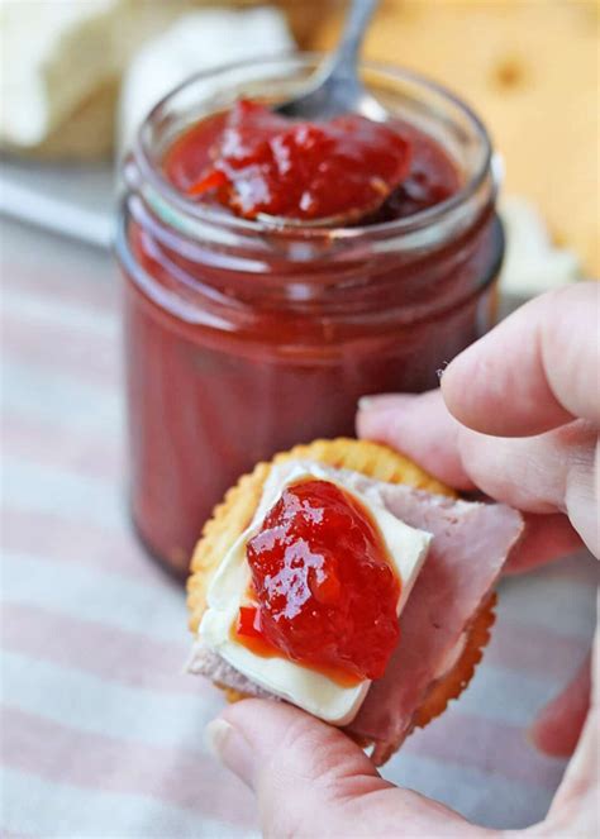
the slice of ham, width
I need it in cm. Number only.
4.3

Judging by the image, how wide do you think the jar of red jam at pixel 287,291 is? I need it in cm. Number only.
6.8

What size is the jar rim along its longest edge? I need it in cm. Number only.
6.2

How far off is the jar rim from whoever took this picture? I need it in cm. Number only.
28.4

